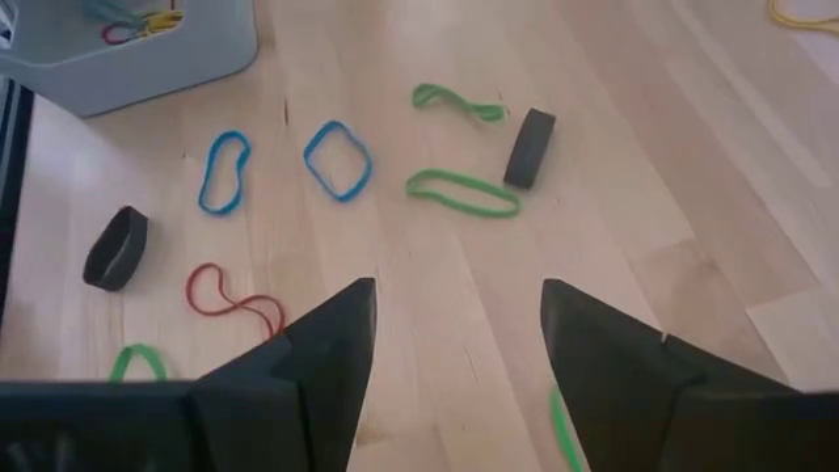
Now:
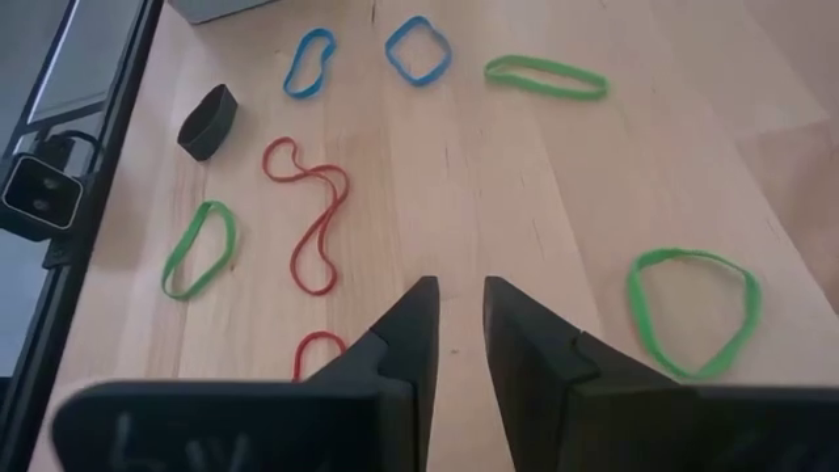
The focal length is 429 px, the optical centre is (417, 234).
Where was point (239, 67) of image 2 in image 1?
[144, 172]
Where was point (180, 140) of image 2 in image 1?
[87, 277]
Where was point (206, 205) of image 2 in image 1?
[128, 350]
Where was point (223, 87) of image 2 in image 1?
[129, 209]
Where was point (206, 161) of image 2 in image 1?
[120, 292]
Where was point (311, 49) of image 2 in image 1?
[224, 155]
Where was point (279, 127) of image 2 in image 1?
[200, 250]
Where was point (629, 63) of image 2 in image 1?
[536, 178]
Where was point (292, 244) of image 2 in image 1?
hidden
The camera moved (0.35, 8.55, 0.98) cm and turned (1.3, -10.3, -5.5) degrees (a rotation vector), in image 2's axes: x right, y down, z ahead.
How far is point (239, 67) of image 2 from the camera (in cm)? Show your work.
In image 1: (144, 172)
Lens distortion: small
Without the rotation = (144, 172) rotated by (-1.3, 10.3, 5.5) degrees = (249, 167)
Shift in y = 167 − 67 = 100 px
Pixels from centre = 167 − 234 = -67 px
Depth = (focal length × move down − pixels from centre × move ahead) ÷ shift = (429 × 8.55 − (-67) × 0.98) ÷ 100 = (3667.95 − (-65.66)) ÷ 100 = 3733.61 ÷ 100 = 37.3 cm
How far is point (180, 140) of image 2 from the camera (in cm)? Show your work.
In image 1: (87, 277)
Lens distortion: small
Without the rotation = (87, 277) rotated by (-1.3, 10.3, 5.5) degrees = (193, 257)
Shift in y = 257 − 140 = 117 px
Pixels from centre = 257 − 234 = 23 px
Depth = (focal length × move down − pixels from centre × move ahead) ÷ shift = (429 × 8.55 − 23 × 0.98) ÷ 117 = (3667.95 − 22.54) ÷ 117 = 3645.41 ÷ 117 = 31.2 cm
